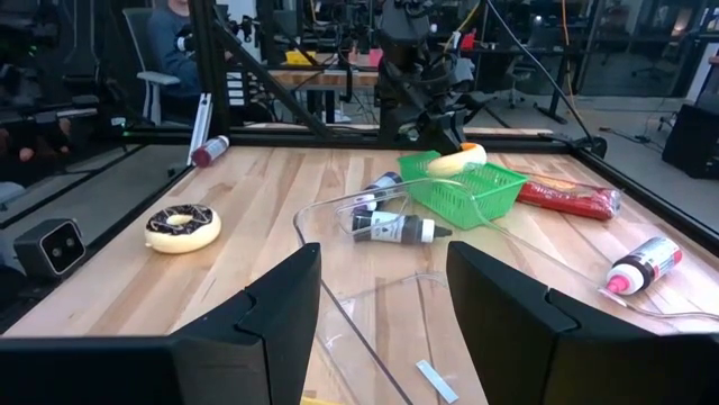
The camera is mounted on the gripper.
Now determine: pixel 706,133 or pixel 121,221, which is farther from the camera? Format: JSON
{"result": "pixel 706,133"}
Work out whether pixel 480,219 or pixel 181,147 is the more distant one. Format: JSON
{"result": "pixel 181,147"}
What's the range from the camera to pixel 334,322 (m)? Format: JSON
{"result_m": 0.332}
